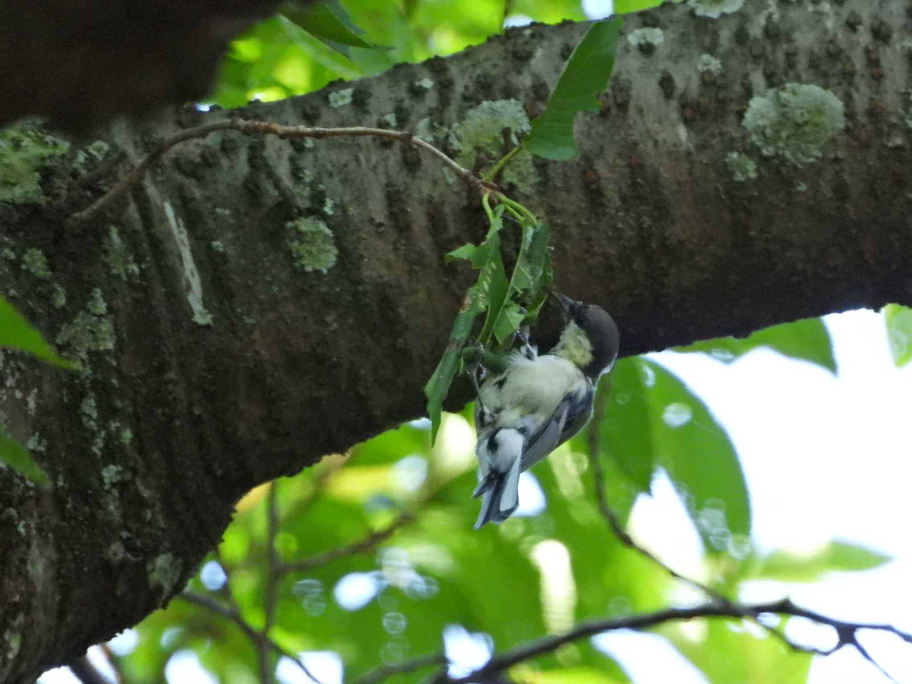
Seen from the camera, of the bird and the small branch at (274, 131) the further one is the bird.
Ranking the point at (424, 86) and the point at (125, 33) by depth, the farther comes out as the point at (424, 86).
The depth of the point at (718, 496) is 76.6 centimeters.
